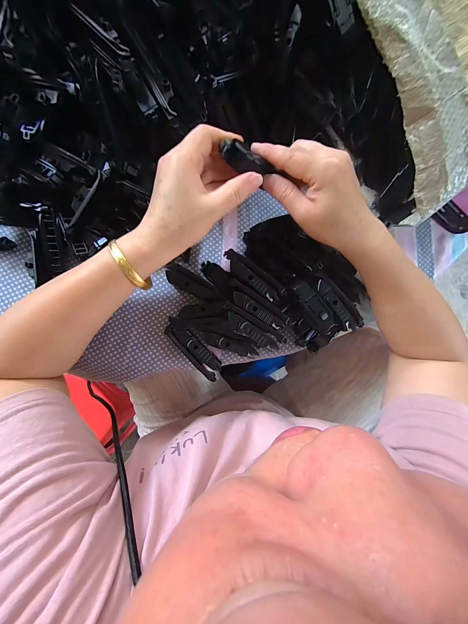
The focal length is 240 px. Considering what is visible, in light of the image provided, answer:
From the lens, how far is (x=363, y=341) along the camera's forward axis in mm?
396

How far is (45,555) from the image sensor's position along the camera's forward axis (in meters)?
0.149

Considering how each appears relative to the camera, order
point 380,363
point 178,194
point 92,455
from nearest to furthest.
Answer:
point 178,194 < point 92,455 < point 380,363

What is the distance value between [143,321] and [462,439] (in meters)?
0.340

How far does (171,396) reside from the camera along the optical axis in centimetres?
38.7

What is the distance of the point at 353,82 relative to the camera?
10.34 inches

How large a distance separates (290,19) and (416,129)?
0.178 metres

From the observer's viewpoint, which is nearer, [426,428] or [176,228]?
[176,228]

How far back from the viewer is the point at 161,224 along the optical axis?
0.198 m

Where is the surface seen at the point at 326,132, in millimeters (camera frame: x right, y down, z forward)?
(116, -224, 298)

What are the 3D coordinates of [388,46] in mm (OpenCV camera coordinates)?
(131, -225, 202)

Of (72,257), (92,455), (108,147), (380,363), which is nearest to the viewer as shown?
(92,455)

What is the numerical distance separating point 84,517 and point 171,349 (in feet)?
0.509

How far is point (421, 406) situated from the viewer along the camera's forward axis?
24.9 cm

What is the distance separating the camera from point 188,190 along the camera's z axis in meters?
0.192

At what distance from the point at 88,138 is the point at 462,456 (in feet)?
1.527

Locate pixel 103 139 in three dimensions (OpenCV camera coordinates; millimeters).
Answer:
(-131, -173, 239)

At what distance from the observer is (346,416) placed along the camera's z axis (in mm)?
406

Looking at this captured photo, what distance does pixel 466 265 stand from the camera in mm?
1250

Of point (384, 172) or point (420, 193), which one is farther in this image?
point (384, 172)

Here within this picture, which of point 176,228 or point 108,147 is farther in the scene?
point 108,147

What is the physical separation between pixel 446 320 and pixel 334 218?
186mm

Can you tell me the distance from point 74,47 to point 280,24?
8.24 inches
